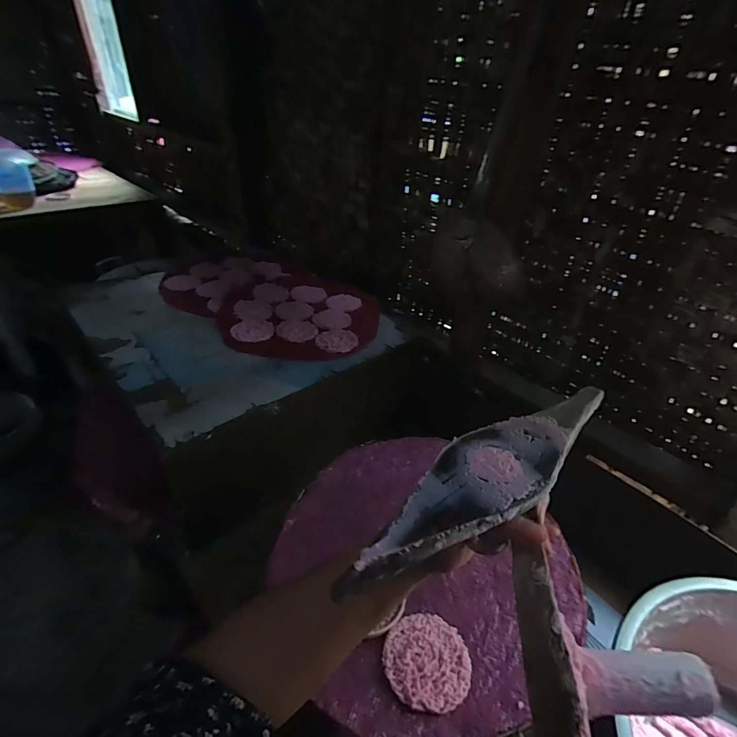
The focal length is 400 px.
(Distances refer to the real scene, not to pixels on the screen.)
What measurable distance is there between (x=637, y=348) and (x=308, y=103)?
3.274 ft

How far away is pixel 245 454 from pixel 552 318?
654 millimetres

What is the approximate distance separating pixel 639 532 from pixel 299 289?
794 millimetres

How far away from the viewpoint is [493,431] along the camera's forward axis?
304mm

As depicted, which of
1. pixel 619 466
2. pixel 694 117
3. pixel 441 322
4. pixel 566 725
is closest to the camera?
pixel 566 725

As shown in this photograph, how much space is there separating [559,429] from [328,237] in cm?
107.0

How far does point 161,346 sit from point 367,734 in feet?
2.062

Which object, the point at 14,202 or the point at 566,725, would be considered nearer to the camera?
the point at 566,725

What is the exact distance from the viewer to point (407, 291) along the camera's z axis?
3.559ft

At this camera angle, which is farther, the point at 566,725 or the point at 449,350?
the point at 449,350

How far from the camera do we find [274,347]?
0.739m

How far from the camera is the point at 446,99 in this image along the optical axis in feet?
2.601

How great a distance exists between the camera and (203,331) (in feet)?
2.469

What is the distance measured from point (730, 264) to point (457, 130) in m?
0.527

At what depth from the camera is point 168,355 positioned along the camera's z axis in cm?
68.3

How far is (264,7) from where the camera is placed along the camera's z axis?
3.487 ft

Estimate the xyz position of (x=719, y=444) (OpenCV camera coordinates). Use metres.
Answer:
(0.592, 0.127, 0.670)

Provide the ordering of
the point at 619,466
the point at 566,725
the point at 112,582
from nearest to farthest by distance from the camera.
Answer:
1. the point at 566,725
2. the point at 619,466
3. the point at 112,582

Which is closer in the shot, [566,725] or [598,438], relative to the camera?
[566,725]

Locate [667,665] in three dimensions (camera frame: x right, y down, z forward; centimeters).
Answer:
(18.6, 18.5, 24.7)

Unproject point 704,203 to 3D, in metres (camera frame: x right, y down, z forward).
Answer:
(0.499, -0.245, 0.590)

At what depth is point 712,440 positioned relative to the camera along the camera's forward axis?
677 millimetres

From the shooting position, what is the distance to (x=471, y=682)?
36.8 cm
